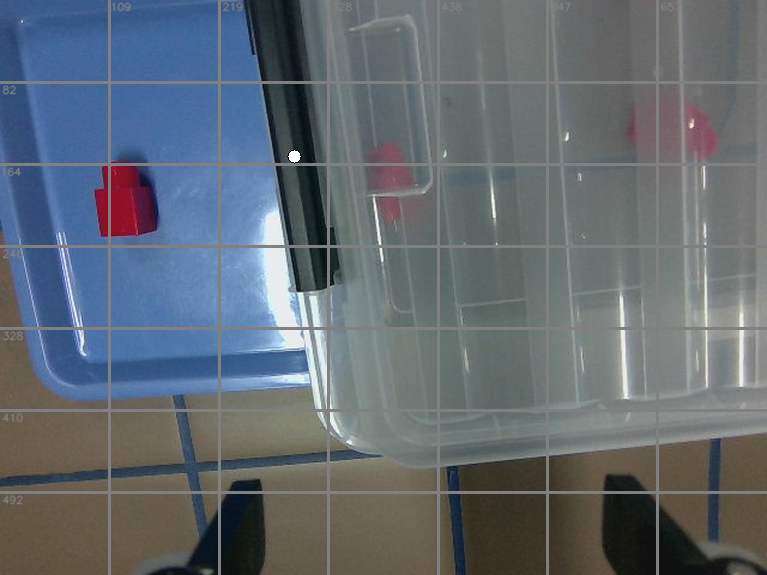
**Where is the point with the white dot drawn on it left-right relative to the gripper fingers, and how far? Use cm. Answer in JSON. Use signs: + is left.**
{"left_cm": 6.0}

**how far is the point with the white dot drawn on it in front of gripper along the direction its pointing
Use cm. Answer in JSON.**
{"estimate_cm": 13.5}

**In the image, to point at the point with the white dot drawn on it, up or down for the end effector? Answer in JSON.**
{"estimate": "up"}

